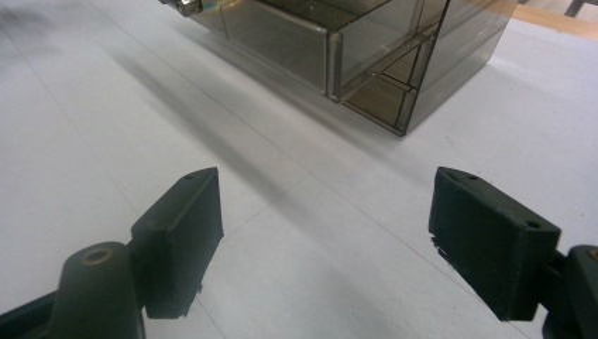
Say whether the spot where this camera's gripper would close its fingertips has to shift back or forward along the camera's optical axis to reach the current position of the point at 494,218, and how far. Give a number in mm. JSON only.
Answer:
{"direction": "back", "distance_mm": 39}

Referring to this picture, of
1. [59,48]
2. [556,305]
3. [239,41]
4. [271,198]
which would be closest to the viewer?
[556,305]

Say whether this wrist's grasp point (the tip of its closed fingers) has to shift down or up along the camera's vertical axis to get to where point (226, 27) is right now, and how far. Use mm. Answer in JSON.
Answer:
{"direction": "up", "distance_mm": 79}

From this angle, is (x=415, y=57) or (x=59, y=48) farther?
(x=59, y=48)

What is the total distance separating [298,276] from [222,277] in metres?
0.037

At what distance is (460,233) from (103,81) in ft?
0.964

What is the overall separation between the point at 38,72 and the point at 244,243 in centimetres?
26.7

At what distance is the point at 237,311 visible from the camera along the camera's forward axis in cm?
13.9

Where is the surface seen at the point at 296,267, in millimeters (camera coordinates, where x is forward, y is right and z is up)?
(152, -1, -49)

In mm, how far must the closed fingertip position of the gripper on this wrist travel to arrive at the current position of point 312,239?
58

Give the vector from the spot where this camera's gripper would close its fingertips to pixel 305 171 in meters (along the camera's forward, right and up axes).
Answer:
(0.079, -0.005, 0.005)

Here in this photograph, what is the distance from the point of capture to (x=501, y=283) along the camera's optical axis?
0.072 metres

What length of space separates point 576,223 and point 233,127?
0.696 feet

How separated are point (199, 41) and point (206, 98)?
97mm

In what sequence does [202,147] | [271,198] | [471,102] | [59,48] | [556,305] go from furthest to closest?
[59,48] → [471,102] → [202,147] → [271,198] → [556,305]

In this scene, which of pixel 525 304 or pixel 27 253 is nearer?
pixel 525 304

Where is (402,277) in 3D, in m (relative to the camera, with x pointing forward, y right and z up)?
(0.147, 0.050, -0.052)

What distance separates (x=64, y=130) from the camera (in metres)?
0.223

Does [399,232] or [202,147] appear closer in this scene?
[399,232]

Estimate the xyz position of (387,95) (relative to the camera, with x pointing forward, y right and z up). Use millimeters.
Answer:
(195, 57, 47)

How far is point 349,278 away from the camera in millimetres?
148

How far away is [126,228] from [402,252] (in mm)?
148

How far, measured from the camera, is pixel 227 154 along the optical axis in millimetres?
202

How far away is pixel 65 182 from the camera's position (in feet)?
0.621

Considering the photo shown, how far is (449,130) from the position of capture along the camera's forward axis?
21.1 cm

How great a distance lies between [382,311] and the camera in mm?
138

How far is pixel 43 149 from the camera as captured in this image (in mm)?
210
